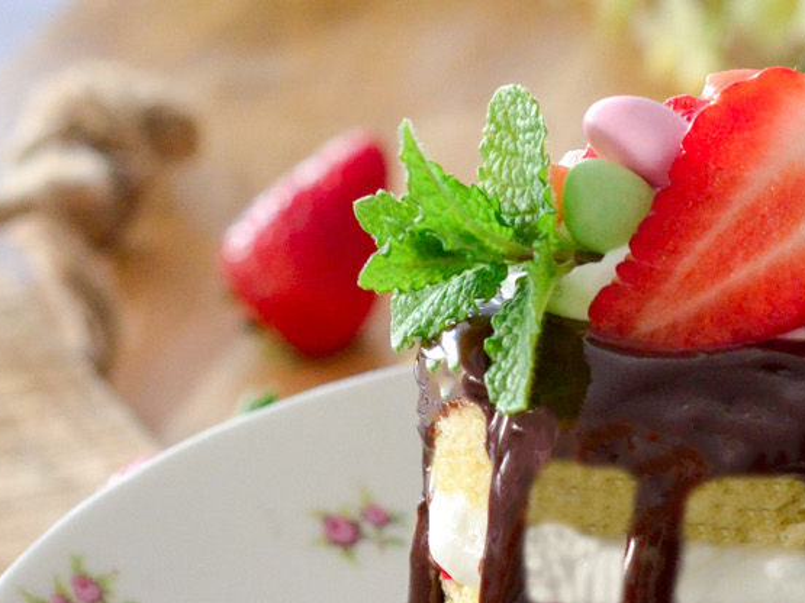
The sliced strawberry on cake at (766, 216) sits 406mm from the camera.
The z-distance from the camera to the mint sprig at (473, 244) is 408mm.
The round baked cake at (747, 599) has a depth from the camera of 419mm.
